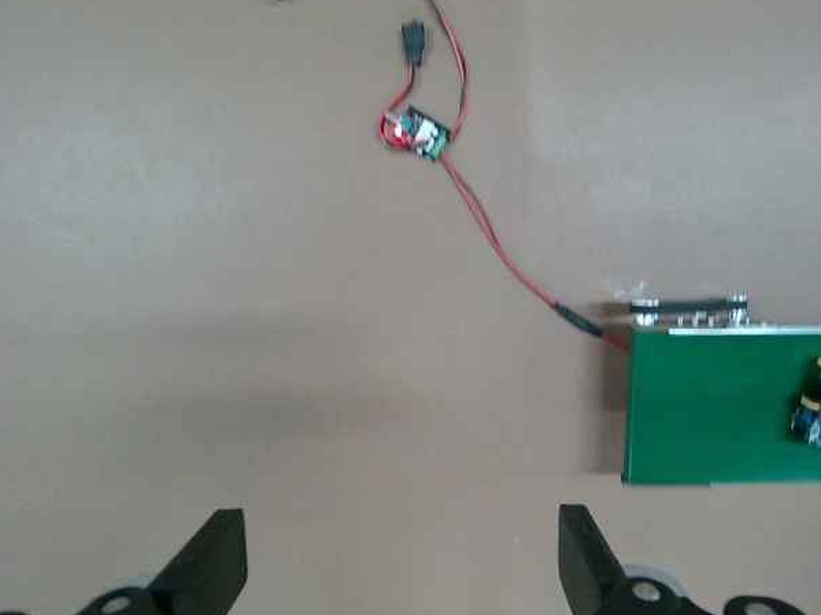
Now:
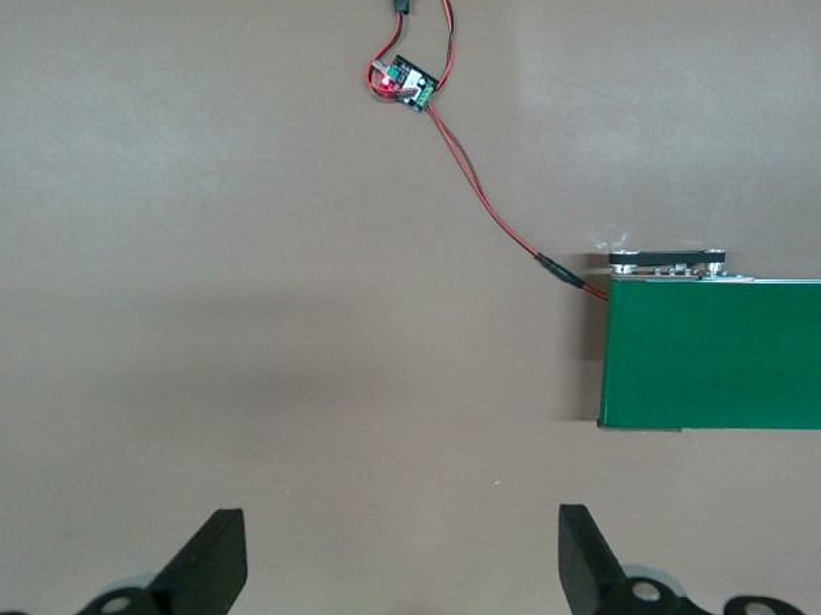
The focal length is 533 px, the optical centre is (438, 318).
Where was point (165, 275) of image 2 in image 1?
[170, 329]
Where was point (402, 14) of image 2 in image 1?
[414, 66]
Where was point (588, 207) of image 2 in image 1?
[605, 255]
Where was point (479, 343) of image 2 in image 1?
[495, 395]
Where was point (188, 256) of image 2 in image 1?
[195, 309]
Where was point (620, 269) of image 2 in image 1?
[641, 318]
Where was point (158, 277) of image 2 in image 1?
[163, 330]
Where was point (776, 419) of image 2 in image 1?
[809, 473]
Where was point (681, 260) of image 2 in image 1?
[703, 308]
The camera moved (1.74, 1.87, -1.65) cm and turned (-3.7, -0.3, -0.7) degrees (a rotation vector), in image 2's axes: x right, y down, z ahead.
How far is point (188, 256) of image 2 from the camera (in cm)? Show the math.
Match in image 1: (195, 309)
Lens distortion: small
Without the rotation = (195, 309) rotated by (3.7, 0.3, 0.7) degrees = (198, 272)
Shift in y = 272 - 256 = 16 px
Pixels from centre = 272 - 318 = -46 px
Depth = (focal length * move down - pixels from centre * move ahead) / shift = (533 * 1.87 - (-46) * (-1.65)) / 16 = (996.71 - 75.9) / 16 = 920.81 / 16 = 57.6 cm
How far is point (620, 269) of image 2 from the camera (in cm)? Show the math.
Match in image 1: (641, 318)
Lens distortion: small
Without the rotation = (641, 318) rotated by (3.7, 0.3, 0.7) degrees = (645, 286)
Shift in x = 645 - 620 = 25 px
Pixels from centre = 645 - 438 = 207 px
Depth = (focal length * move right - pixels from centre * move ahead) / shift = (533 * 1.74 - 207 * (-1.65)) / 25 = (927.42 - (-341.55)) / 25 = 1268.97 / 25 = 50.8 cm
